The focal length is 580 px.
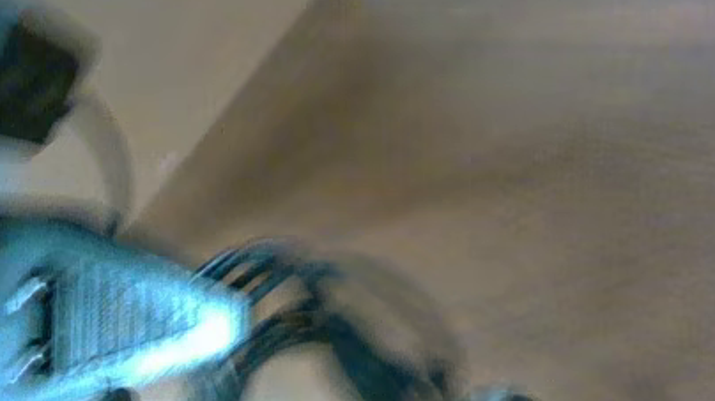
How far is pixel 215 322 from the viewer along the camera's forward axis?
16.3 cm

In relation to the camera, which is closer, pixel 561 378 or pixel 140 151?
pixel 561 378

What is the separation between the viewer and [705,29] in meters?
0.400

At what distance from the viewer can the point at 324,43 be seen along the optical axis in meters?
0.772

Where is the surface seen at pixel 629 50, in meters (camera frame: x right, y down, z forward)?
(0.197, -0.109, 0.431)

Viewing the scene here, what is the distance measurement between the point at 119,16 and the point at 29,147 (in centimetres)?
62.8

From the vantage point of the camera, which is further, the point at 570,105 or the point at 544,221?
the point at 570,105

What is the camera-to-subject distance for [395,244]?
46.0 centimetres

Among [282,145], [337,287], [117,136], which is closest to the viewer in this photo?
[337,287]

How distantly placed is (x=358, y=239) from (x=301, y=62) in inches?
14.58

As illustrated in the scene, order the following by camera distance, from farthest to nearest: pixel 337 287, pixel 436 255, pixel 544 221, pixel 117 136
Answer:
pixel 117 136
pixel 337 287
pixel 436 255
pixel 544 221

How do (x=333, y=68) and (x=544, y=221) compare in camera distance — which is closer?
(x=544, y=221)

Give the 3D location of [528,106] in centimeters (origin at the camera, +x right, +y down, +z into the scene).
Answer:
(13.3, -7.3, 46.0)

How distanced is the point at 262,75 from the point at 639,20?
0.532 meters

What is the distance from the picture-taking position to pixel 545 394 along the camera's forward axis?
0.317m

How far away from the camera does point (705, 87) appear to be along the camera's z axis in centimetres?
37.2

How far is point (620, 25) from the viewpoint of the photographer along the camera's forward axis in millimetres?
451

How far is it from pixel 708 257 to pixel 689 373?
2.57 inches

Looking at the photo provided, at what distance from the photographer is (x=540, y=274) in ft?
1.193

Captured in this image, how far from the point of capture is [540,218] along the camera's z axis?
39.0 cm

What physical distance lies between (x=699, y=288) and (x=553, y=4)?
307 millimetres

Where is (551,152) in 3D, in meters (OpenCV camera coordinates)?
(0.137, -0.034, 0.418)

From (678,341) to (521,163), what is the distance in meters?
0.172
